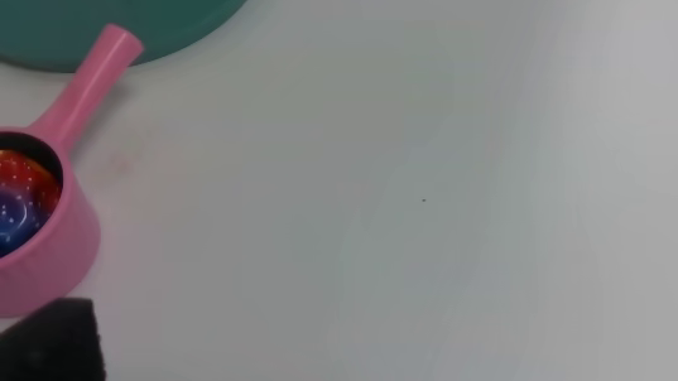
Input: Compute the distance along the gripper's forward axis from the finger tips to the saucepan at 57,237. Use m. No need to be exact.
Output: 0.22 m.
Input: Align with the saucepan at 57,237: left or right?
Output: Left.
